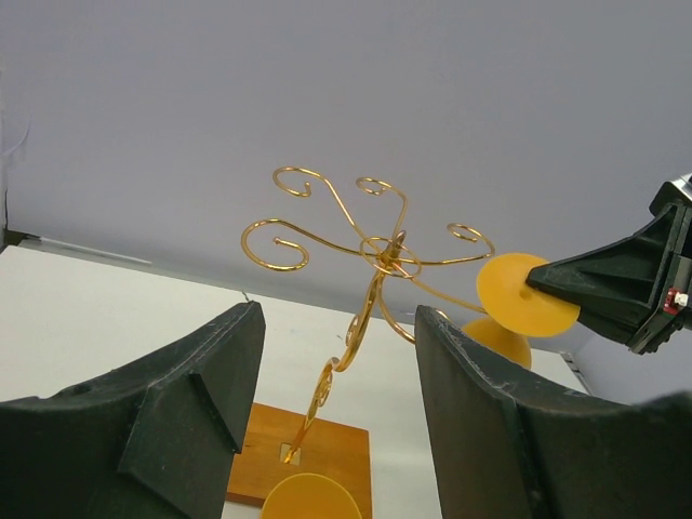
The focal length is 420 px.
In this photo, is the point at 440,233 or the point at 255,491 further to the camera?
the point at 440,233

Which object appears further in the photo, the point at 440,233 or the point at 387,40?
the point at 440,233

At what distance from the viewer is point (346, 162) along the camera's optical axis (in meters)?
0.669

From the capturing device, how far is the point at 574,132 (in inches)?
27.03

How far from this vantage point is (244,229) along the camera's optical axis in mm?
710

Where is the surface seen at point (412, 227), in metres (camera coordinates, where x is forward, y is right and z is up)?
(0.759, 0.110, 0.065)

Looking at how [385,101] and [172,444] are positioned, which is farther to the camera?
[385,101]

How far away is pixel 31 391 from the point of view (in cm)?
47.9

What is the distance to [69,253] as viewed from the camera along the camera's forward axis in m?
0.680

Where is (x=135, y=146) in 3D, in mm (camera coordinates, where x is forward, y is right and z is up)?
(613, -314, 171)

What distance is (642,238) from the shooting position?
0.985 ft

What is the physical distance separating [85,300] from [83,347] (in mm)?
91

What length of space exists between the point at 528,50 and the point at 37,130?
27.63 inches

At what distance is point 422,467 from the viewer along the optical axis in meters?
0.594

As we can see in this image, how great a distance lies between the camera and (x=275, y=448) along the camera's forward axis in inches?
20.23

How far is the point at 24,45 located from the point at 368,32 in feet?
1.422

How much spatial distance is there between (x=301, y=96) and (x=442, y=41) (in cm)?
21.0

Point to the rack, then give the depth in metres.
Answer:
(378,254), 0.364 metres
